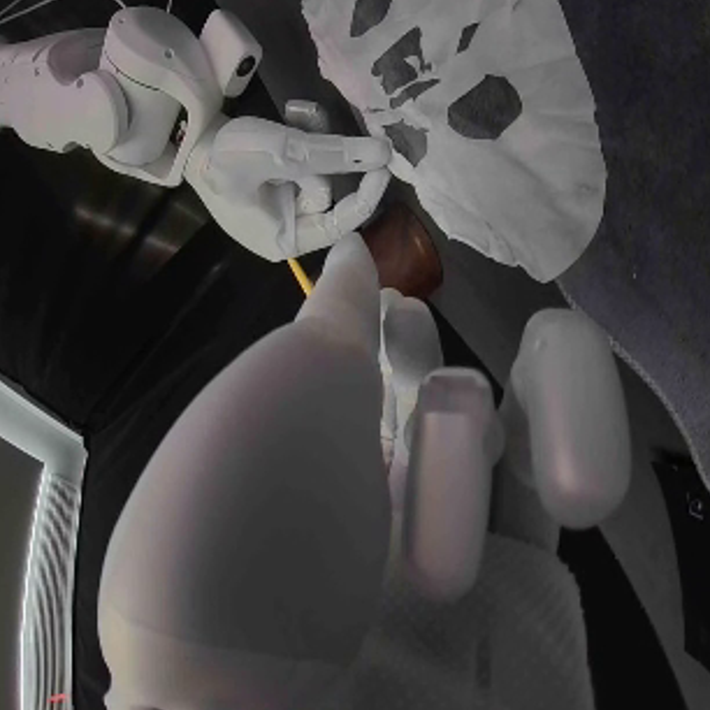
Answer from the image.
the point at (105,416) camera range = 1207 mm
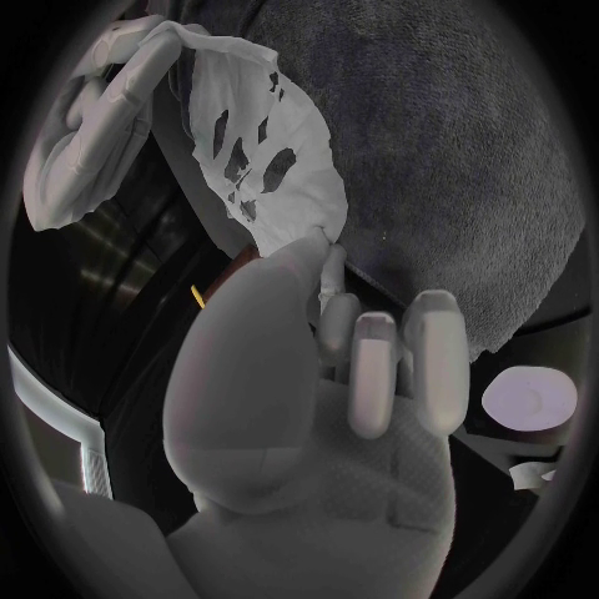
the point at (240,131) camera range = 105 mm
